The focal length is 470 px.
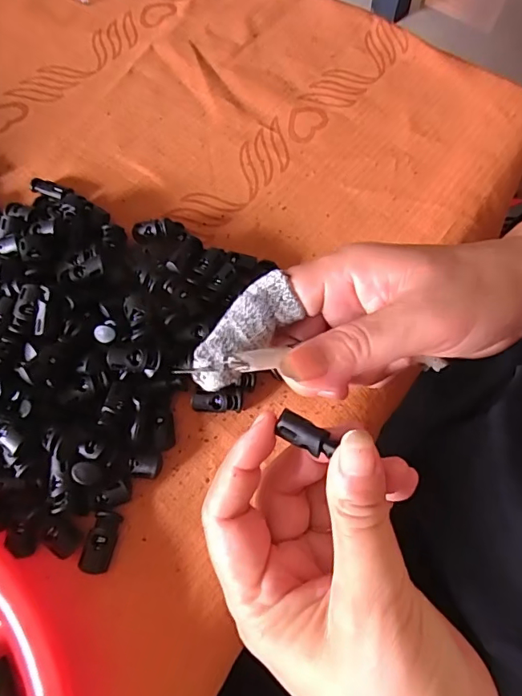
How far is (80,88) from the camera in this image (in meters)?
0.364

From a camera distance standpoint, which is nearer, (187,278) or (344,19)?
(187,278)

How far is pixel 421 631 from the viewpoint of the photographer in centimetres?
14.8

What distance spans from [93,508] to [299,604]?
0.126m

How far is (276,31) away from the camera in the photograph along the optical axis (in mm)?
381

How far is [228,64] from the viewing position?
368mm

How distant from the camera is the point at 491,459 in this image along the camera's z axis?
11.55 inches

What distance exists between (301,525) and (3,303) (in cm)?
19.3

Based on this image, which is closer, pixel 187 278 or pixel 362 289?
pixel 362 289

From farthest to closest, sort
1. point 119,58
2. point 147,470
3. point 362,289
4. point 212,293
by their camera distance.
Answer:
1. point 119,58
2. point 212,293
3. point 147,470
4. point 362,289

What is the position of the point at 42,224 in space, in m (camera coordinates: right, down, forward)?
(-0.131, -0.075, 0.286)

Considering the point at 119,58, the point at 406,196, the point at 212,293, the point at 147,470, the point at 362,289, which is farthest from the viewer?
the point at 119,58

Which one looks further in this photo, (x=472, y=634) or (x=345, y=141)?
(x=345, y=141)

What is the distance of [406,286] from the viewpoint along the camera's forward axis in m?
0.178

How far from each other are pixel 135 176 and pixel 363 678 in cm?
31.0

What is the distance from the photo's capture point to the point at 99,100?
356 mm

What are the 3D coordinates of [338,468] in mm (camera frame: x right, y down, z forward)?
(27, 41, 164)

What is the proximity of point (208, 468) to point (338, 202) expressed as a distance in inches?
7.58

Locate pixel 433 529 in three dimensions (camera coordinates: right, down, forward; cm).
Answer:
(10.6, 11.0, 29.2)

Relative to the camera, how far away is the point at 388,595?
149 millimetres

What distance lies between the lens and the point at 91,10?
395mm

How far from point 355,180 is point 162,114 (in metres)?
0.156
